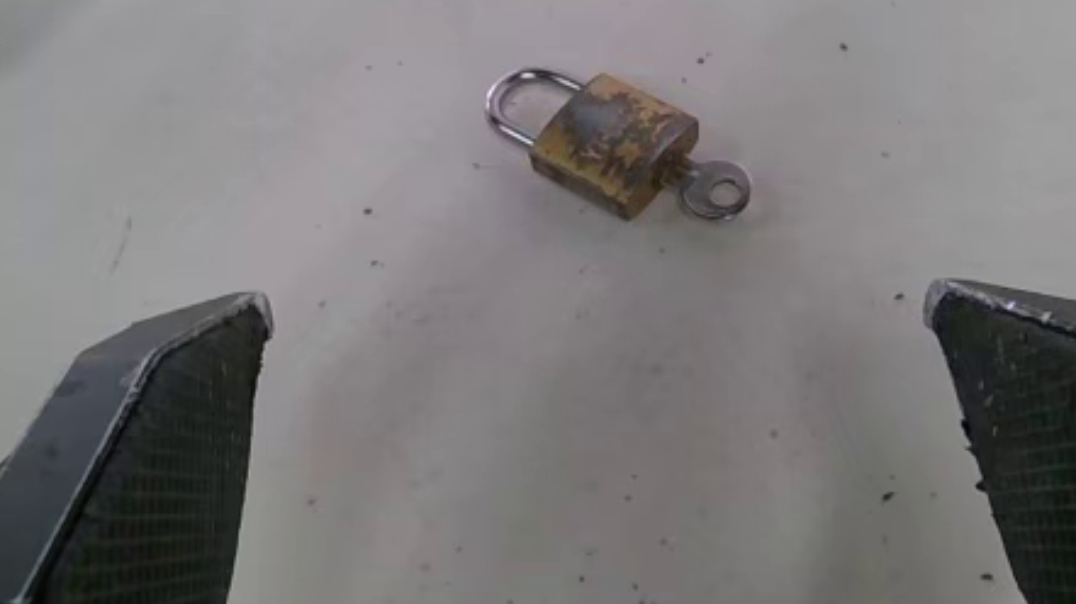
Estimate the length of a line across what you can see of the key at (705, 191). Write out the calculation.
True span ≈ 1.2 cm
Edges: (677, 191), (751, 191)
Span in the image = 751 - 677 = 74 px
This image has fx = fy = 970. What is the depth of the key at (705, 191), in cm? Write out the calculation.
Distance = focal length * true span / span in the image = 970 * 1.2 / 74 = 15.7 cm
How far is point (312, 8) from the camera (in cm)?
21.4
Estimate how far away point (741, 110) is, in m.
0.17
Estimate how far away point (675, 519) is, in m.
0.14
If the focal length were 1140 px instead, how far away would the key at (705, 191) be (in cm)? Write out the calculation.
Distance = focal length * true span / span in the image = 1140 * 1.2 / 74 = 18.5 cm
